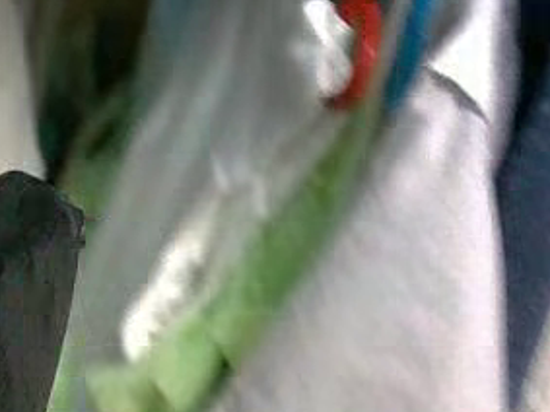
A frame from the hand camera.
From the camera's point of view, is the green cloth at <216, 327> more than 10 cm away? Yep
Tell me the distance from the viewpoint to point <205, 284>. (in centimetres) 30.5 cm.
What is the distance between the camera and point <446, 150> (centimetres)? Roughly 22.3 cm from the viewpoint.
